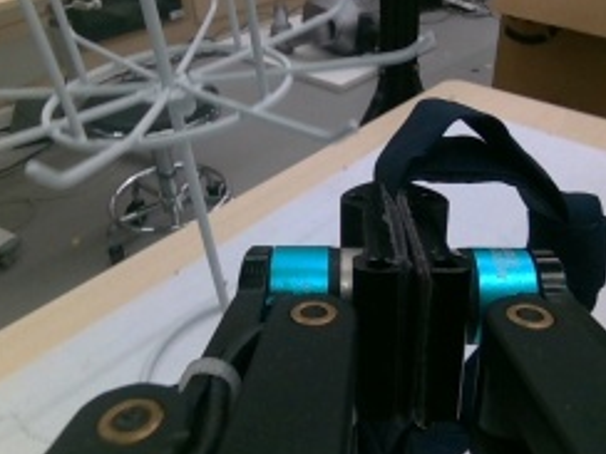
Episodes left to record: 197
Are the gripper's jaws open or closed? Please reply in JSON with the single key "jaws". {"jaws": "closed"}
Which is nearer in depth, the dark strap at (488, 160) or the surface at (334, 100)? The dark strap at (488, 160)
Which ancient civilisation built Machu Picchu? The Inca civilisation
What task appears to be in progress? Possibly hanging a strapped item on a rack
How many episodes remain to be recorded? 197 episodes
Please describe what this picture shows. A black robotic gripper with bright blue parts holds a dark fabric strap above a white-topped table, beside a pale wire rack with radiating arms.
